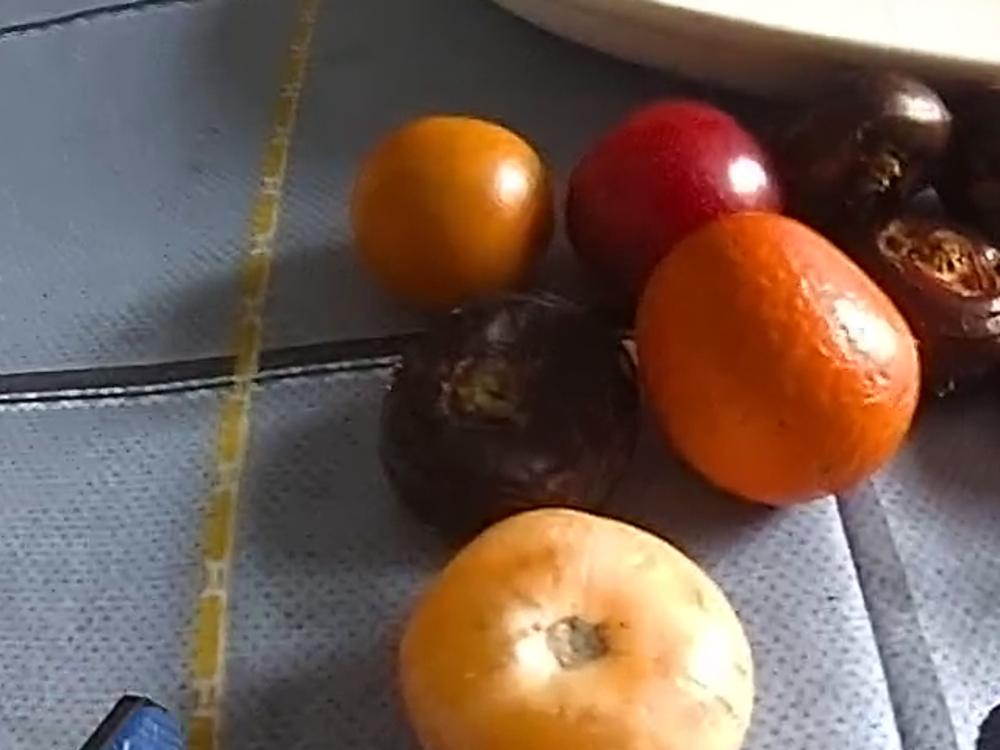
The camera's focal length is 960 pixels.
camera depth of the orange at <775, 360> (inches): 5.1
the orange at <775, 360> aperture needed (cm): 4.4
